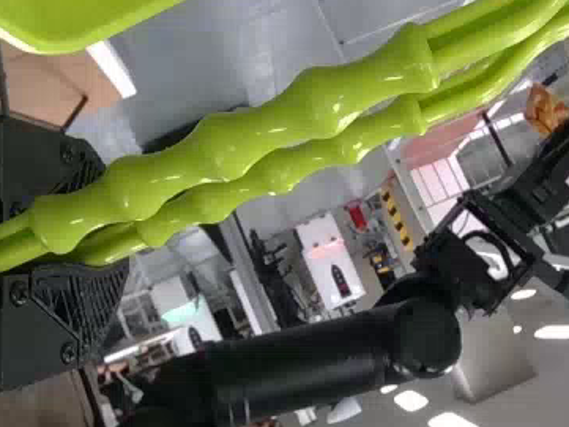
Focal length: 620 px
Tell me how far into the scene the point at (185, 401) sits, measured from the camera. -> 513 mm
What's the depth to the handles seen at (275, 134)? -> 127 mm
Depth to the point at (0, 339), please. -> 156 mm
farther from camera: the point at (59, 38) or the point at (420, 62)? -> the point at (59, 38)
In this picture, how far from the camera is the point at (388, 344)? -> 541 mm
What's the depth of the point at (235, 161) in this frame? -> 128 mm
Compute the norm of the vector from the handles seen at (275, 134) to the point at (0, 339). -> 87 mm
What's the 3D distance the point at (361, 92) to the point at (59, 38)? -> 242 mm
